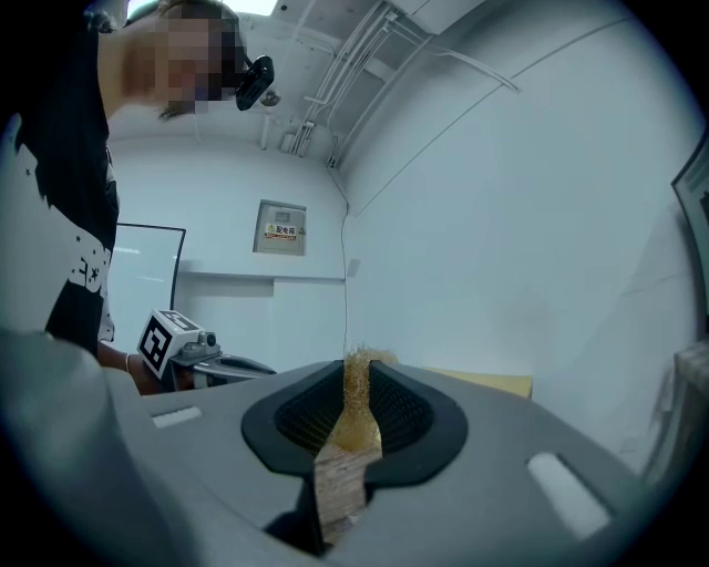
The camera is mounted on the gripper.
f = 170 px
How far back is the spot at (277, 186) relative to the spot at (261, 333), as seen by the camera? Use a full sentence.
Depth-wise, the spot at (277, 186) exceeds the spot at (261, 333) by 0.28 meters.

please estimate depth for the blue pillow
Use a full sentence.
There isn't a blue pillow in this view.

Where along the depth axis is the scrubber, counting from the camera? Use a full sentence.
The scrubber sits 0.10 meters from the camera.

